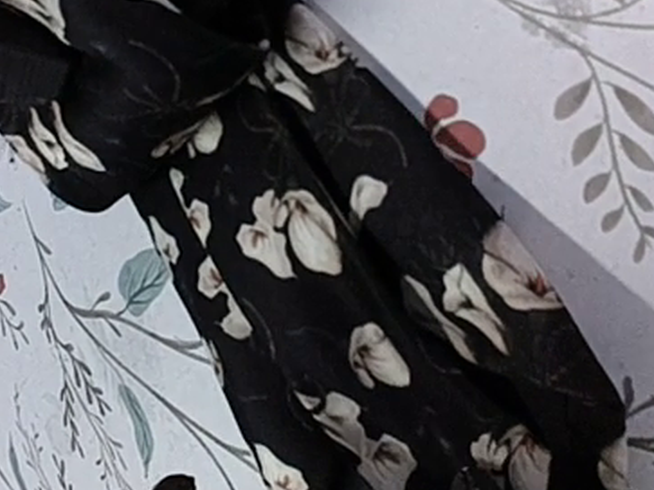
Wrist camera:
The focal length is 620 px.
Query: Figure out whether the spot at (566, 278) or the spot at (184, 280) is nearer the camera.
Result: The spot at (566, 278) is the nearer one.
Query: how far past the spot at (600, 487) is the spot at (368, 325), depth-wise
Answer in millimeters.
Result: I'd say 20 mm.
Query: What is the depth value of the spot at (72, 44), in millimeters?
Result: Estimated at 94 mm.
